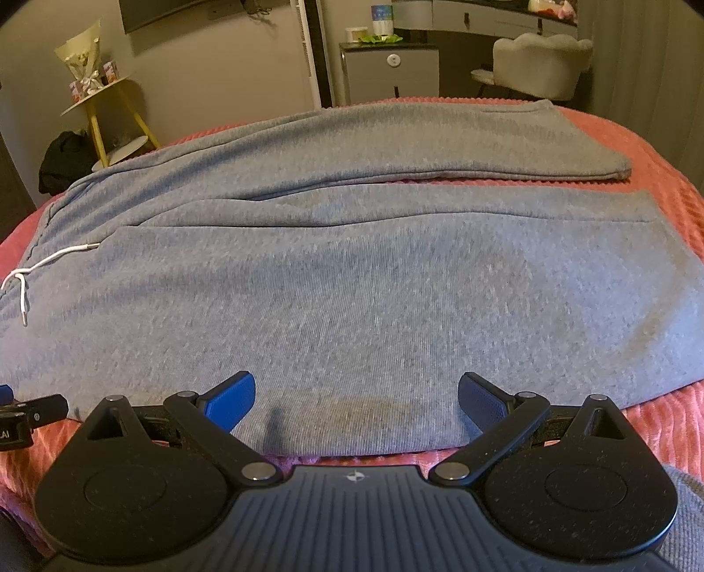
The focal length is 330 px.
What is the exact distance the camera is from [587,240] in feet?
0.824

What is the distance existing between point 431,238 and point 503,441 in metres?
0.205

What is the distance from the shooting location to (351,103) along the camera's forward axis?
1.233 meters

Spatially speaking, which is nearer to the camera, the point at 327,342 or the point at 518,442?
the point at 518,442

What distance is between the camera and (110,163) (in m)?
1.240

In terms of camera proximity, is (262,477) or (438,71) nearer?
(262,477)

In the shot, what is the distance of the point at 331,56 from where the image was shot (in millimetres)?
1249

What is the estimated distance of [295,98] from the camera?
1532mm

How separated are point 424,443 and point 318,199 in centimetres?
23.5

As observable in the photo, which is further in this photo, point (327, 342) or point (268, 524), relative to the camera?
point (327, 342)

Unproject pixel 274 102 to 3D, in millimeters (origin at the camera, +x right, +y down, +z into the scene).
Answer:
(-445, -1100, 1534)

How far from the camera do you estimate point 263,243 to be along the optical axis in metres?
0.264

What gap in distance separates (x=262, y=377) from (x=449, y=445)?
118 millimetres

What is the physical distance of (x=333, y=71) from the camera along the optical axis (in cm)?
127.5

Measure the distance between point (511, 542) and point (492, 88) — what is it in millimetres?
1653

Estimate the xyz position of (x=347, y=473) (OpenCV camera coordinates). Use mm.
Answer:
(-2, 34, 58)

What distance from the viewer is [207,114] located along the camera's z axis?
1503 mm

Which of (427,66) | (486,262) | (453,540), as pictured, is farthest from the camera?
(427,66)

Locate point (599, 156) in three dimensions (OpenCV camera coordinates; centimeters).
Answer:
(35.5, -21.0, 34.3)

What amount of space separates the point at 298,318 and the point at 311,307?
12 mm

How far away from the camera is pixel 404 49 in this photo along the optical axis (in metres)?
1.059

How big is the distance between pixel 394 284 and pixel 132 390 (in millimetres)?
208

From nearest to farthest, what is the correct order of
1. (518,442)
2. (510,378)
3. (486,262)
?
(518,442)
(510,378)
(486,262)
